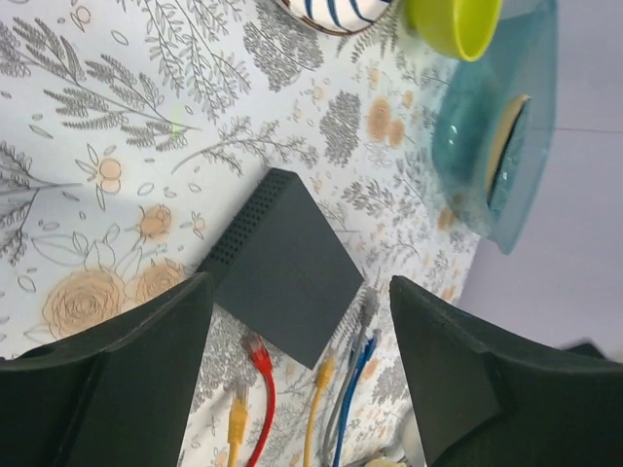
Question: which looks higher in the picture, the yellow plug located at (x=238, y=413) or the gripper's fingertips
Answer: the gripper's fingertips

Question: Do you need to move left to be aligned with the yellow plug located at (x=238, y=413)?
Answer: yes

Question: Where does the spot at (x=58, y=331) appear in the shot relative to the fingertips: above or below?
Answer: below

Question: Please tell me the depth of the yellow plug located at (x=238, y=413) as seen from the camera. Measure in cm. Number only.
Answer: 29.1

